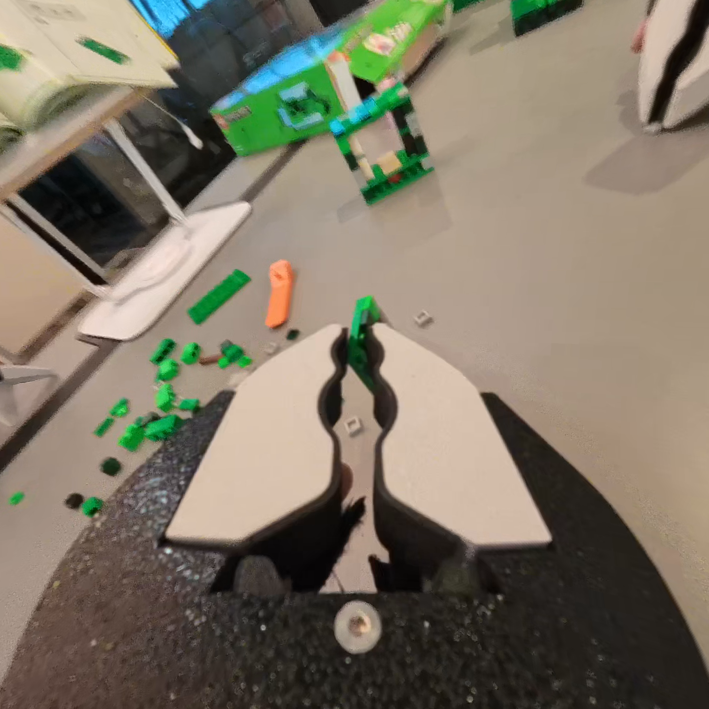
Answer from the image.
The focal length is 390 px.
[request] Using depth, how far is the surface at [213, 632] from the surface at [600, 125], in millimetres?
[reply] The real-world distance between the surface at [213, 632] and the surface at [600, 125] is approximately 345 mm.
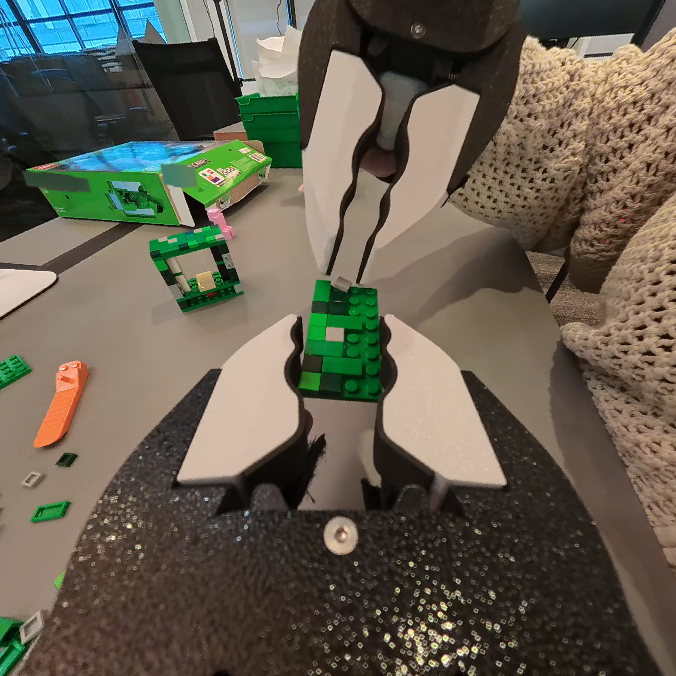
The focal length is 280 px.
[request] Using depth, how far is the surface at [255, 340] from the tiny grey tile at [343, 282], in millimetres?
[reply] The real-world distance between the surface at [255, 340] and the tiny grey tile at [343, 282] is approximately 57 mm.
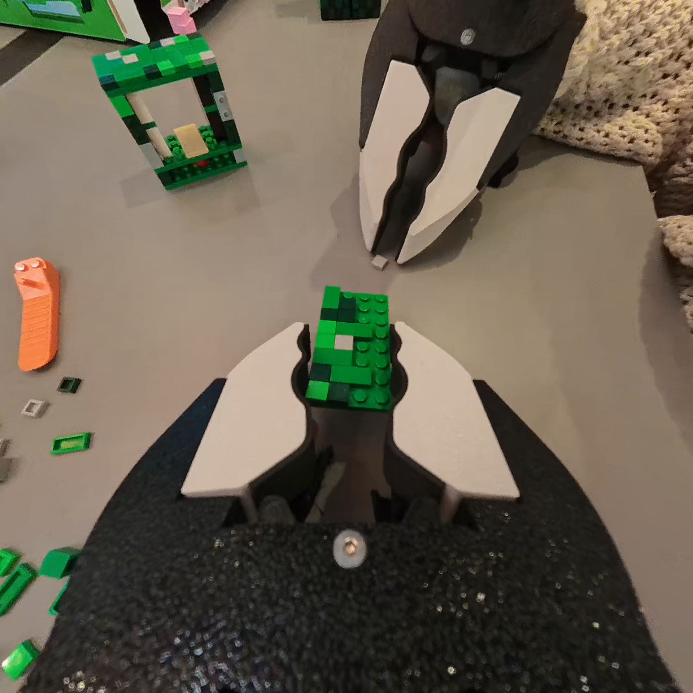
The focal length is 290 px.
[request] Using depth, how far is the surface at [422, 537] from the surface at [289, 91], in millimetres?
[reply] The real-world distance between the surface at [422, 537] and the surface at [289, 91] is approximately 355 mm.
